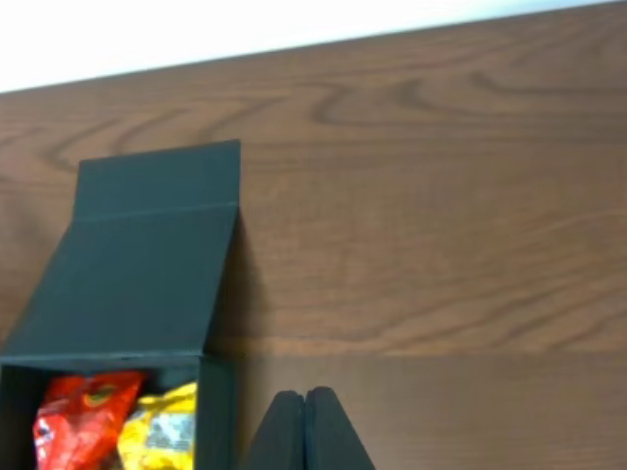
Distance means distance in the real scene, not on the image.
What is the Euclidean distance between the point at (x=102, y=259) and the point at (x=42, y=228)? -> 120 mm
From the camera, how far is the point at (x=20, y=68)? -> 660 mm
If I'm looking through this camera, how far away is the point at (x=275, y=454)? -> 68 mm
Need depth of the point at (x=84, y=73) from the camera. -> 667 mm
